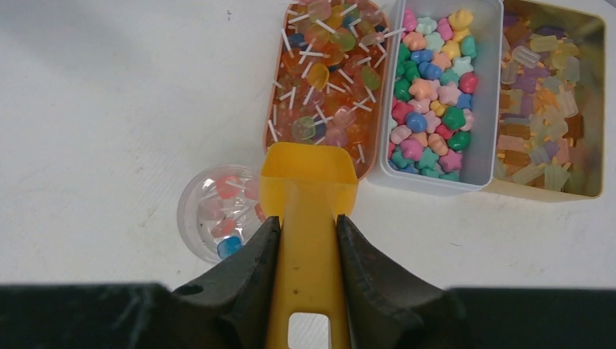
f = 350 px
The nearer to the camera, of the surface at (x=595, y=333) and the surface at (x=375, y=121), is the surface at (x=595, y=333).
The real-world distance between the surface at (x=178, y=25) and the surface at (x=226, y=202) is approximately 19.1 centimetres.
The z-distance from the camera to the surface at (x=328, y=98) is 32.8 centimetres.
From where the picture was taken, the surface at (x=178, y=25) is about 35.7 centimetres away.
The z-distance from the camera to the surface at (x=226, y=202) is 32.8 centimetres.
